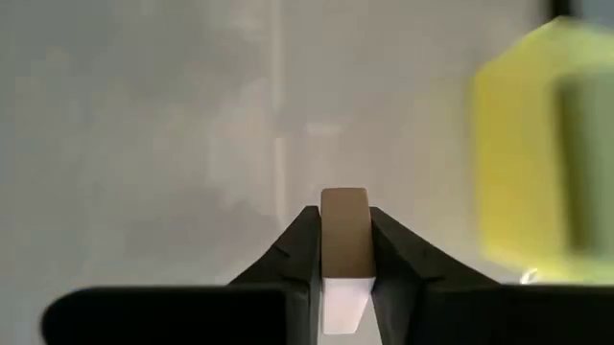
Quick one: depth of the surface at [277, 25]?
22.1 cm
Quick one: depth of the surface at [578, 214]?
28.8 cm
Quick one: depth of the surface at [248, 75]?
21.1 cm
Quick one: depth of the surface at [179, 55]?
19.7 cm
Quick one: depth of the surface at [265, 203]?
20.6 cm
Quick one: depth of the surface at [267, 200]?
20.7 cm
